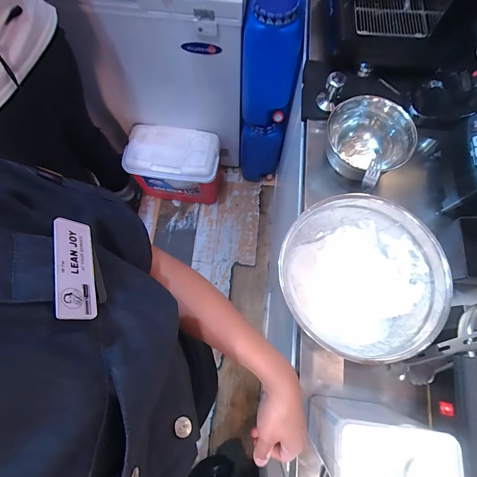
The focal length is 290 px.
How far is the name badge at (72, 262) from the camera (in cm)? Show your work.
Endpoints: (74, 221), (76, 320)
Actual size ≈ 7.1 cm
Size in pixels = √((76 − 74)² + (320 − 221)²) = 99 px
Distance = focal length × actual size / size in pixels = 290 × 7.1 / 99 = 20.8 cm
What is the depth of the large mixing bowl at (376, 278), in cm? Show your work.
Endpoints: (278, 277), (452, 277)
Actual size ≈ 29.7 cm
Size in pixels = 452 − 278 = 174 px
Distance = focal length × actual size / size in pixels = 290 × 29.7 / 174 = 49.5 cm
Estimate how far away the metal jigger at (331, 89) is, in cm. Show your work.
Endpoints: (339, 71), (321, 110)
Actual size ≈ 9.7 cm
Size in pixels = √((339 − 321)² + (110 − 71)²) = 43 px
Distance = focal length × actual size / size in pixels = 290 × 9.7 / 43 = 65.4 cm
